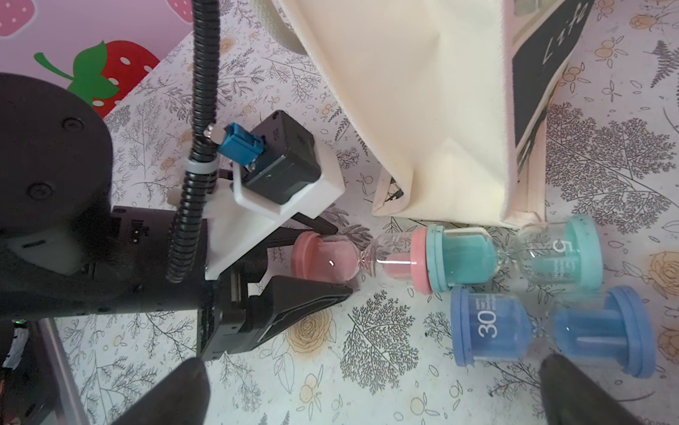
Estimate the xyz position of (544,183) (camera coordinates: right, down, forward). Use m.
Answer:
(0.158, -0.021, 0.245)

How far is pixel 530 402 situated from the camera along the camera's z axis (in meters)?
0.201

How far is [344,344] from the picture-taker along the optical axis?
0.262m

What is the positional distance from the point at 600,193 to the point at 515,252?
0.074m

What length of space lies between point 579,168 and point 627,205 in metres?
0.039

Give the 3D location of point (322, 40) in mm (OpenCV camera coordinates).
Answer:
(-7, -69, 142)

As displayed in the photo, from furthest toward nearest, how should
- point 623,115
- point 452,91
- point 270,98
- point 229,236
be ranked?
point 270,98 > point 623,115 > point 229,236 > point 452,91

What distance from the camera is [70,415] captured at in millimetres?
340

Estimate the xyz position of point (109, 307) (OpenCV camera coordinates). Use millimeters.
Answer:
(-119, 45, 193)

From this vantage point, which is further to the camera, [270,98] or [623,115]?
[270,98]

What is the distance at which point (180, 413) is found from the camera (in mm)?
91

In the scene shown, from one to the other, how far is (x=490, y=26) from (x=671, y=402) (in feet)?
0.694

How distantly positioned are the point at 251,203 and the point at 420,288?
12.5cm

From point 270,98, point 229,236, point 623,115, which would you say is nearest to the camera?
point 229,236

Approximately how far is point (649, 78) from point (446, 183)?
18.8 cm

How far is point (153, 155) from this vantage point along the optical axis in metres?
0.468

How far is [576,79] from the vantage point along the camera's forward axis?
268 millimetres

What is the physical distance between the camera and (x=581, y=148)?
244 mm

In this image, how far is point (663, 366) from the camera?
181mm

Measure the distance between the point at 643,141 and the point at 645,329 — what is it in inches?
5.77

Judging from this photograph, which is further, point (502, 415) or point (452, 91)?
point (502, 415)

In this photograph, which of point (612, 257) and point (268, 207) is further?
point (612, 257)

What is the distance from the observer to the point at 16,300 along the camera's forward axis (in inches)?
6.68
